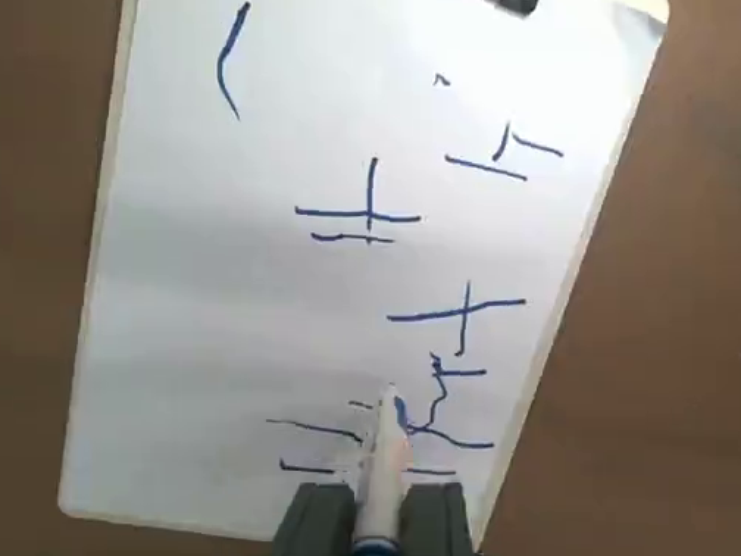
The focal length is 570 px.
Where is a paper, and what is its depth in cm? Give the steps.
Pixel: (359, 166)
Opposite edges: (98, 215), (572, 280)
Span in pixels = sqrt((572 - 98)^2 + (280 - 215)^2) = 478 px
Physical span: about 22.0 cm
Distance from the camera = focal length * physical span / span in pixels = 570 * 22.0 / 478 = 26.2 cm
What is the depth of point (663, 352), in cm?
30.9
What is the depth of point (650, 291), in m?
0.297
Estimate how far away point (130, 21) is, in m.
0.222
